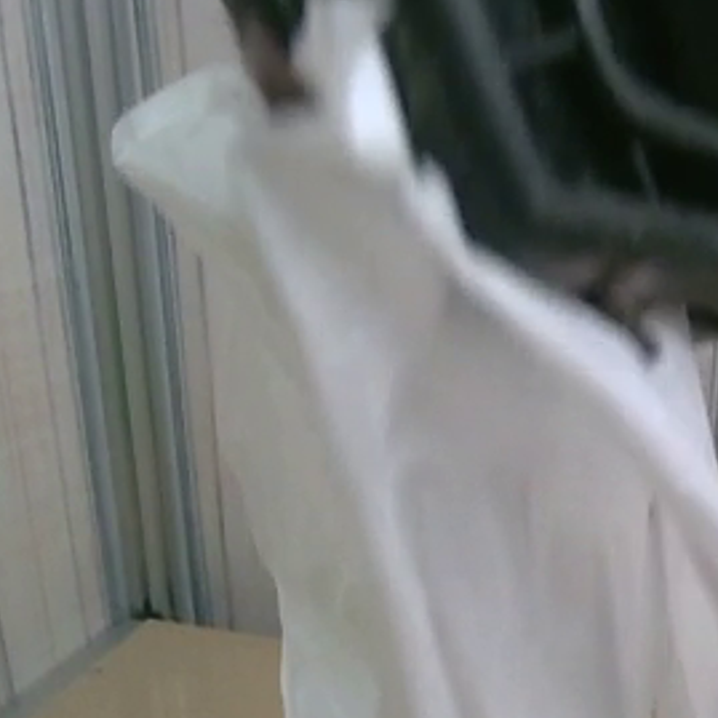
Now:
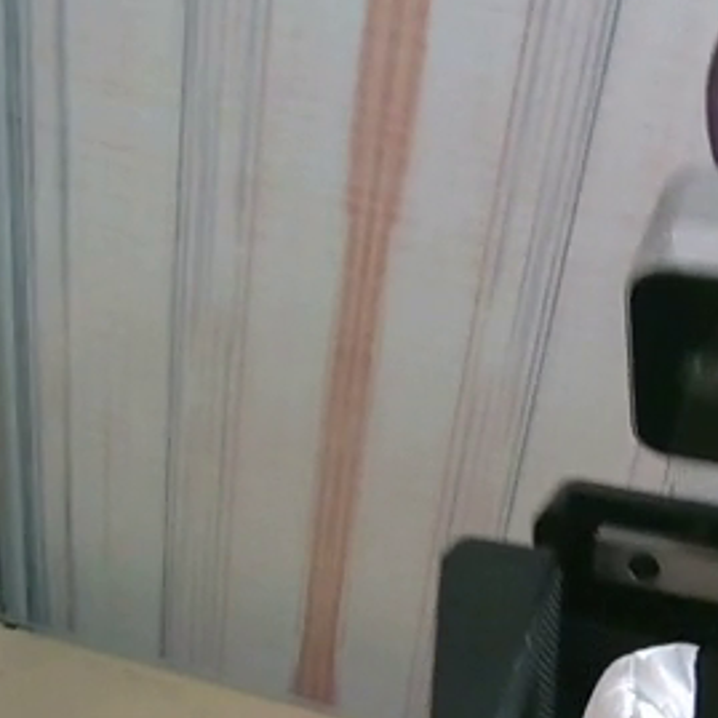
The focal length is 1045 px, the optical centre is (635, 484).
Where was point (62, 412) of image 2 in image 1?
[211, 437]
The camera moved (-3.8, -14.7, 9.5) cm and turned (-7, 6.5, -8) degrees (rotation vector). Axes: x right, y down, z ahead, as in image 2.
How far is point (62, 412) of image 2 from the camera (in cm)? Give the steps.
Match in image 1: (211, 437)
Lens distortion: small
Without the rotation = (211, 437) rotated by (7, -6.5, 8) degrees = (78, 230)
Shift in y = 230 − 412 = -182 px
Pixels from centre = 230 − 484 = -254 px
Depth = (focal length × move down − pixels from centre × move ahead) / shift = (1045 × (-14.7) − (-254) × 9.5) / (-182) = (-15361.5 − (-2413)) / (-182) = -12948.5 / (-182) = 71.1 cm
